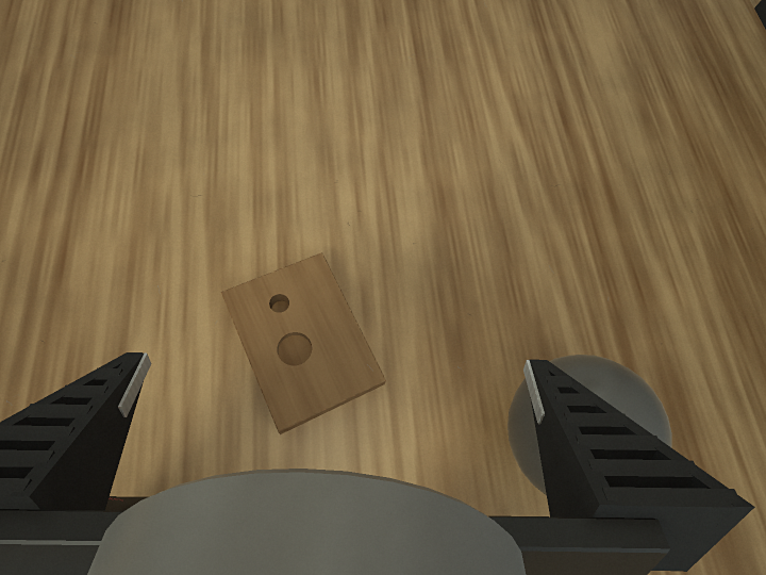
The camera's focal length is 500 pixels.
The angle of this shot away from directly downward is 24 degrees.
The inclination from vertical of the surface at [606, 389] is 67 degrees.
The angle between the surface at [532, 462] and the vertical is 13 degrees.
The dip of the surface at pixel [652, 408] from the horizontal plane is 29 degrees.
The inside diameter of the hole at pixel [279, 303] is 1 cm.
